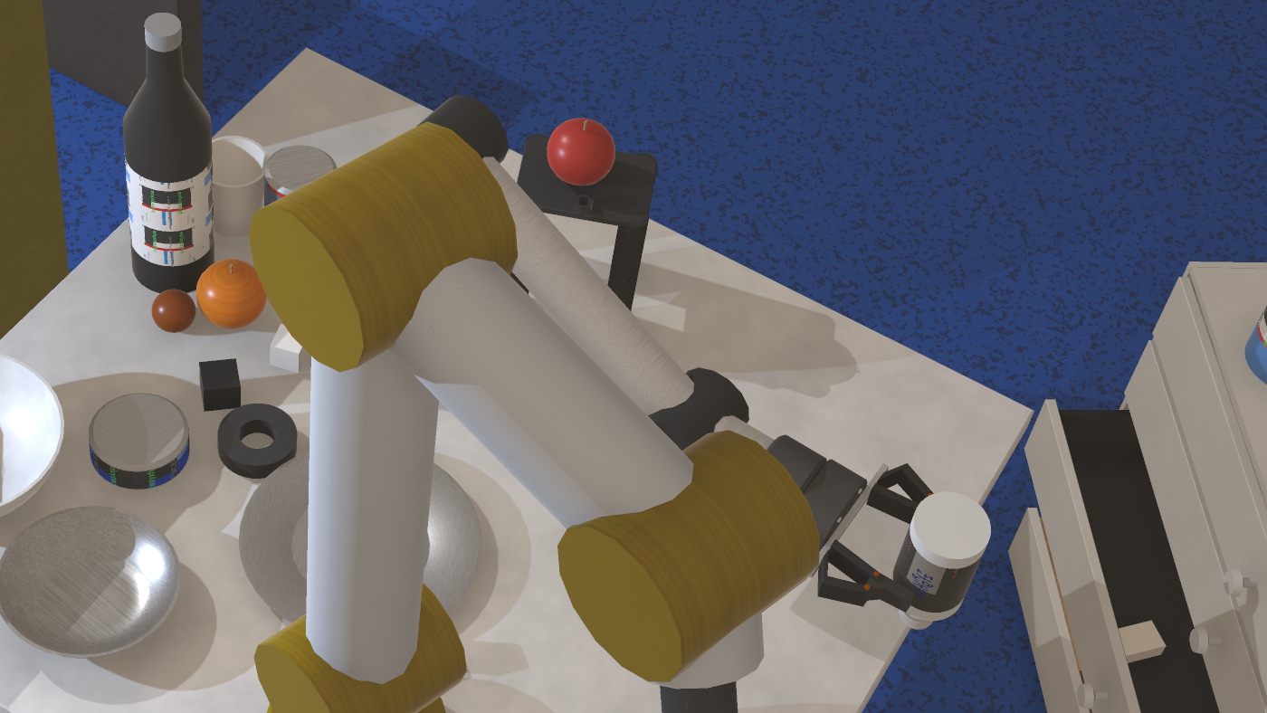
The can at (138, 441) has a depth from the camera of 1.92 m.
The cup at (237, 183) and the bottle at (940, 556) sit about 0.80 m from each other.
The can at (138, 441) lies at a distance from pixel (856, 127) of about 1.61 m.
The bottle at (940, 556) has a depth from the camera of 1.74 m.
